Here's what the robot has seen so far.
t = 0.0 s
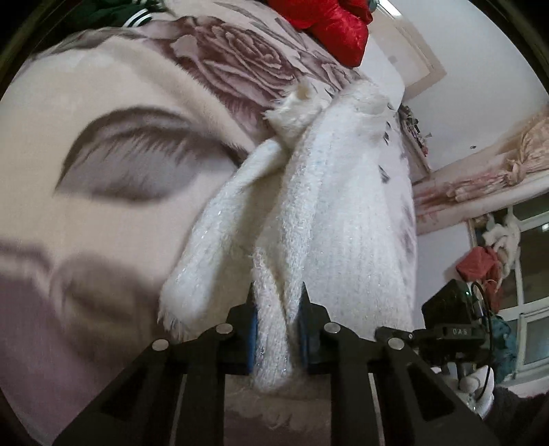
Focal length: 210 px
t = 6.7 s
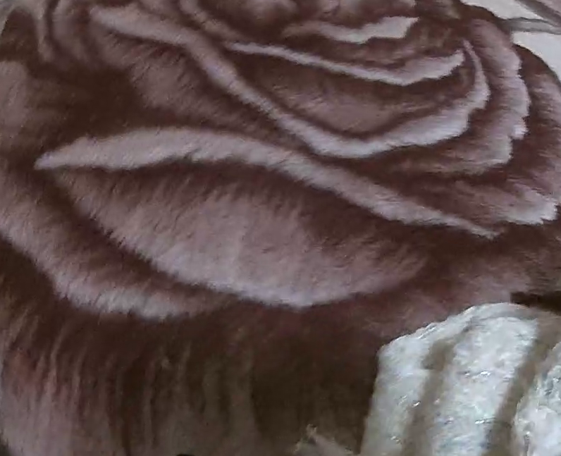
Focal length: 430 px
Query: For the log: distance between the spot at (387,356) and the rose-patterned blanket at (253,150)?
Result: 102mm
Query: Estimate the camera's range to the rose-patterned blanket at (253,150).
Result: 186mm
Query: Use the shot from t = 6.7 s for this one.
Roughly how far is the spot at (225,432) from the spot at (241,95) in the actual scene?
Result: 146mm
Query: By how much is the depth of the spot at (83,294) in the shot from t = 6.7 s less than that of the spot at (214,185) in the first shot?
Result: 66mm
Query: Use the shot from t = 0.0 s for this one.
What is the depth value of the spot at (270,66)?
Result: 346mm
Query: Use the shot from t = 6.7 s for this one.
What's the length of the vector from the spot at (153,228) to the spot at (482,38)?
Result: 246mm
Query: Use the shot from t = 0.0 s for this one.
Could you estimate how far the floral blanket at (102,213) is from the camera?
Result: 134mm
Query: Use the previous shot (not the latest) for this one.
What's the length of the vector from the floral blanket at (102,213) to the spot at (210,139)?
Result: 145mm
